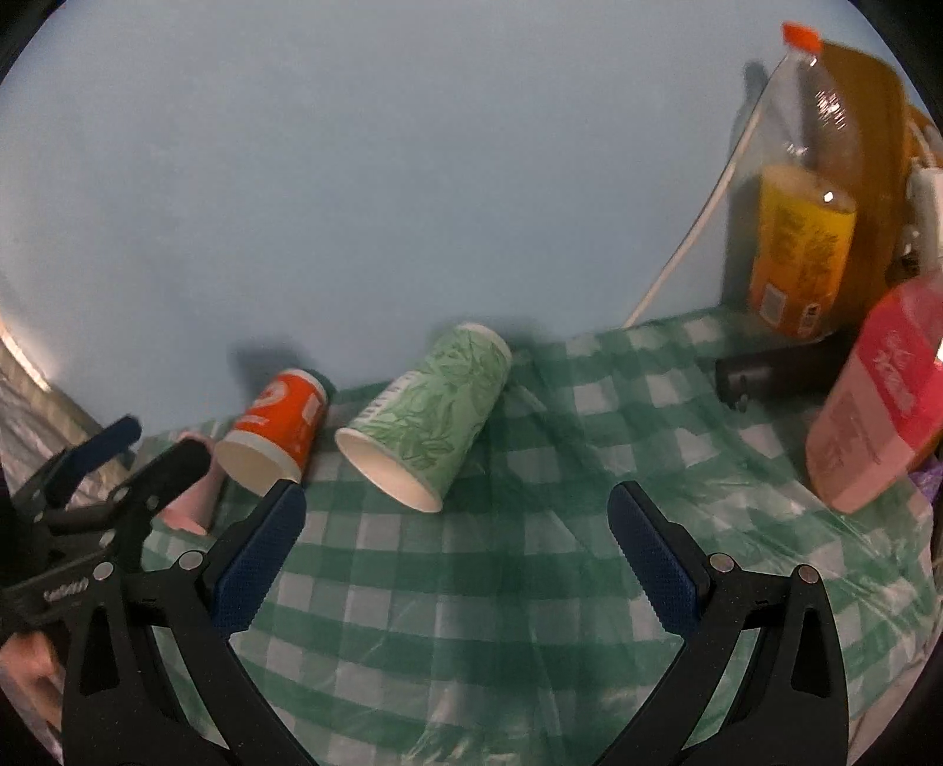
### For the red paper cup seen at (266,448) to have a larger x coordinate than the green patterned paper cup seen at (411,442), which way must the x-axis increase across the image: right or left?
Left.

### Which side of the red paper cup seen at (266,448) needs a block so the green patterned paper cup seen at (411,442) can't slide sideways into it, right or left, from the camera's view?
Right.

